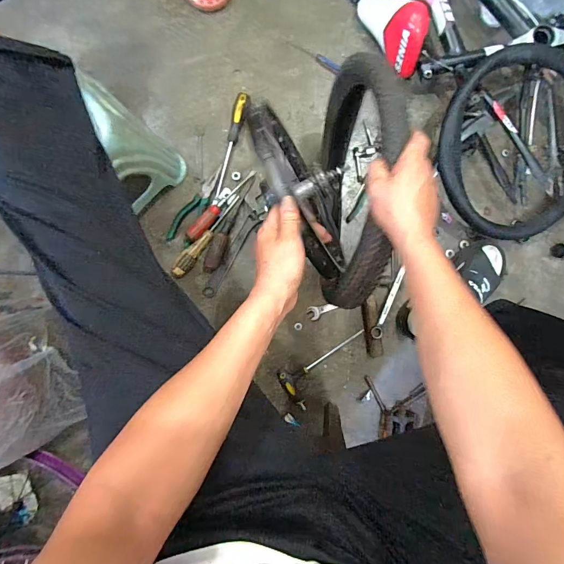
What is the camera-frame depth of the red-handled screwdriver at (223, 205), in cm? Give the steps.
Opposite edges: (252, 171), (186, 242)
Actual size across the view ≈ 19.7 cm
Apparent size = √((252 - 186)² + (242 - 171)²) = 97 px
Focal length ≈ 360 px
Depth = focal length × actual size / apparent size = 360 × 19.7 / 97 = 73.1 cm
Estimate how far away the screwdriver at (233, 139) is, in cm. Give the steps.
Opposite edges: (244, 91), (215, 198)
Actual size across the view ≈ 23.0 cm
Apparent size = √((244 - 215)² + (198 - 91)²) = 111 px
Depth = focal length × actual size / apparent size = 360 × 23.0 / 111 = 74.6 cm
